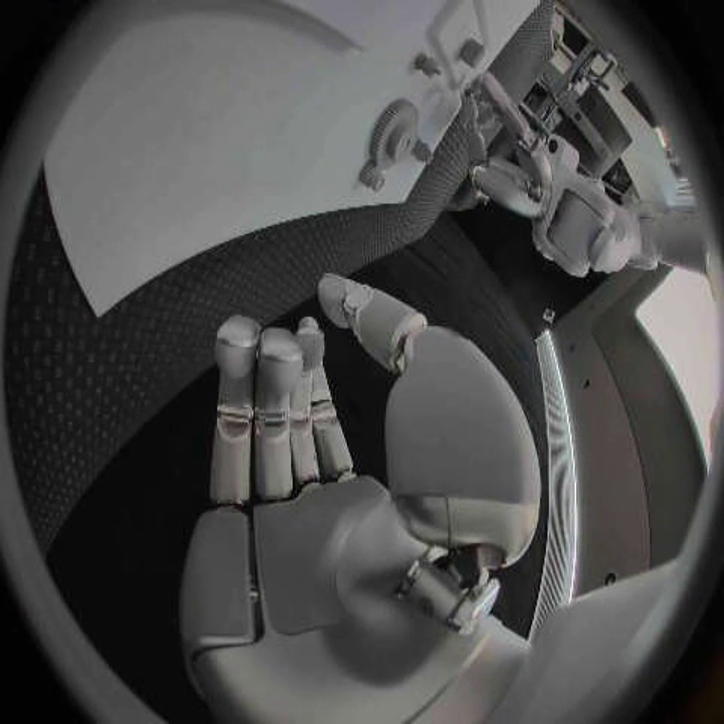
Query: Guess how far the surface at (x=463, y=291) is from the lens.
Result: Around 70.1 inches.
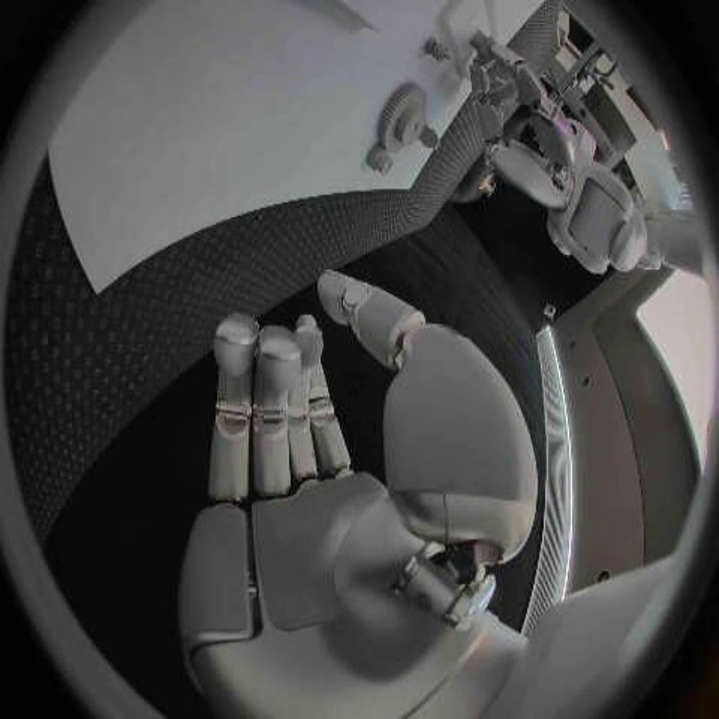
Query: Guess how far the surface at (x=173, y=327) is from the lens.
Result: Around 4.8 inches.
